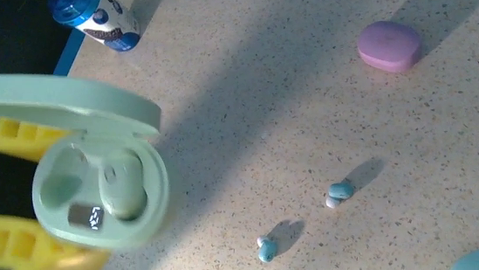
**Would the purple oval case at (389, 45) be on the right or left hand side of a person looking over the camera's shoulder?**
right

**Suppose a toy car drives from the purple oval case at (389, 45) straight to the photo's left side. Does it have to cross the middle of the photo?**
yes

